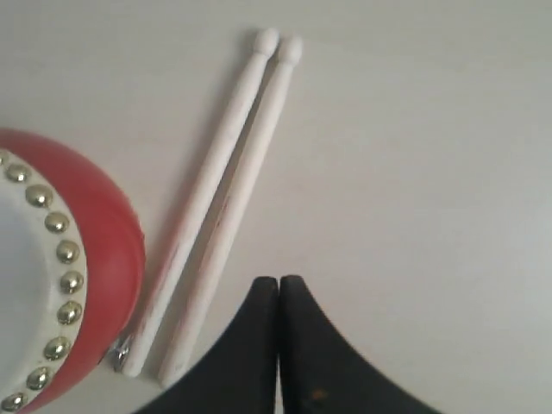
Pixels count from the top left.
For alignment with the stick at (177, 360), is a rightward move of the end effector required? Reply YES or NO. NO
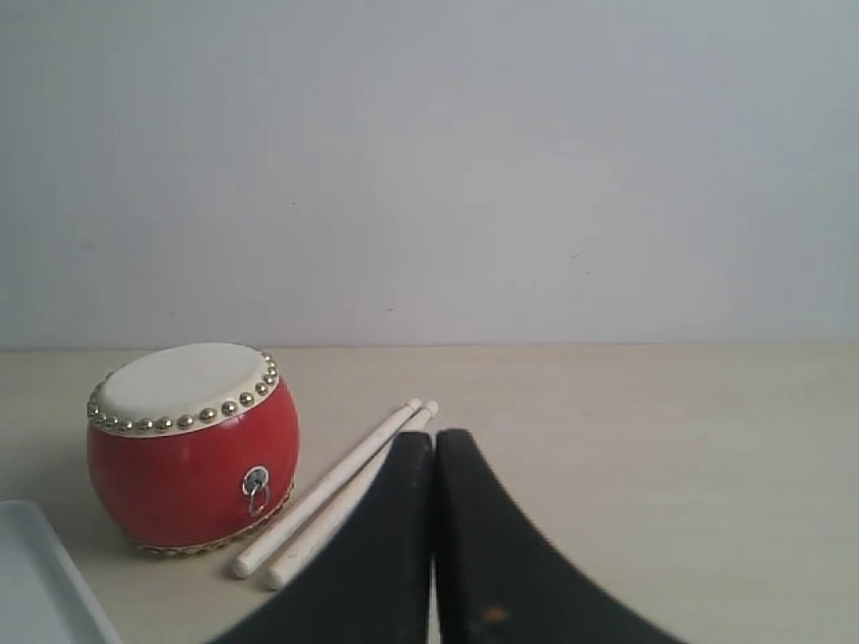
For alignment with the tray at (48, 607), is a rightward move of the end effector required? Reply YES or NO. NO
